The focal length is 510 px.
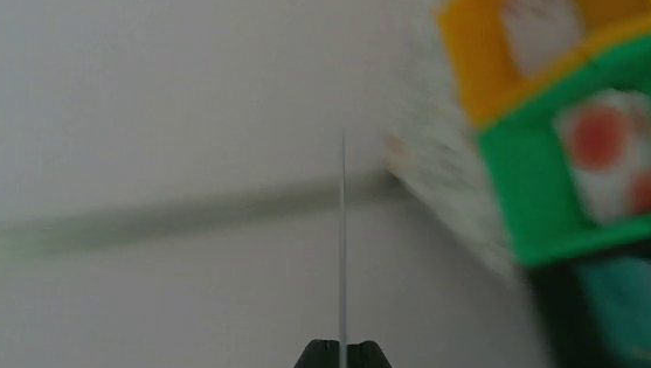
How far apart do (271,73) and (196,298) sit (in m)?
0.257

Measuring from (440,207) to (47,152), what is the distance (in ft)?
1.420

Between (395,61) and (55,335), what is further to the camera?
(395,61)

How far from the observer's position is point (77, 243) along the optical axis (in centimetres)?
53.8

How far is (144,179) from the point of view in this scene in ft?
1.880

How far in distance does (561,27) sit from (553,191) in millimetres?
132

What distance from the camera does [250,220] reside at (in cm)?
61.8

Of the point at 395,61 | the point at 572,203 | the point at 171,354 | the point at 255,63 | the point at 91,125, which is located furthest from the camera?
the point at 395,61

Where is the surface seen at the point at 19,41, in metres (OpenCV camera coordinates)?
(-0.268, -0.125, 0.443)

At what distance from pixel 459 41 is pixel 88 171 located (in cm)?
39.7

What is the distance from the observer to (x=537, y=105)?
0.388 meters

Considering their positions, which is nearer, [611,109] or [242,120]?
[611,109]

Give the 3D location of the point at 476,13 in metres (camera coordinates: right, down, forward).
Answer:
(0.136, -0.154, 0.452)

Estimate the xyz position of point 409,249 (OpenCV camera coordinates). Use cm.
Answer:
(10.3, 8.0, 62.0)

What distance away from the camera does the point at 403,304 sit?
0.541 meters

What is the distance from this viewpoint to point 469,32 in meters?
0.449

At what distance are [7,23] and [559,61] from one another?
0.446 meters

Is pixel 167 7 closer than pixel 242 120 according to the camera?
Yes

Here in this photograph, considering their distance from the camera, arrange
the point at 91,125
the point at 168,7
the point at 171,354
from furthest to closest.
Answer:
the point at 91,125 > the point at 168,7 > the point at 171,354

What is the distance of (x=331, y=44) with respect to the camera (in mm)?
584

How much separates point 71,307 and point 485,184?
1.401 feet

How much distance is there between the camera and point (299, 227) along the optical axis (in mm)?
622

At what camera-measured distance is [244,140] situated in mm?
605
